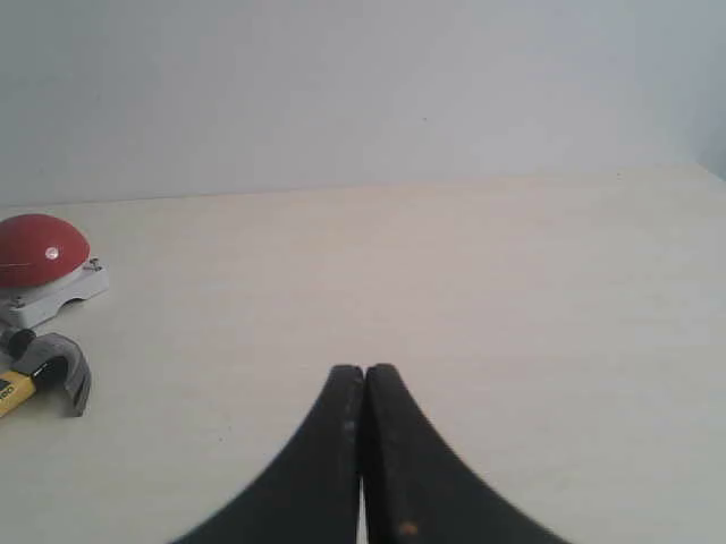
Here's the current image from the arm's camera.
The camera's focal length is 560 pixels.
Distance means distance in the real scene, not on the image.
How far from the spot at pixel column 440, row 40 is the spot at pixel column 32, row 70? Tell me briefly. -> Approximately 440 millimetres.
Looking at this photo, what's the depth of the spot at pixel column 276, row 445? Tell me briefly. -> About 355 millimetres from the camera.
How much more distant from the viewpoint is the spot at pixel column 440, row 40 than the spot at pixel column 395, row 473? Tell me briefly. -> By about 531 millimetres.
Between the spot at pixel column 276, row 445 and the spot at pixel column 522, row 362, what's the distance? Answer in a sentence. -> That's roughly 186 millimetres.
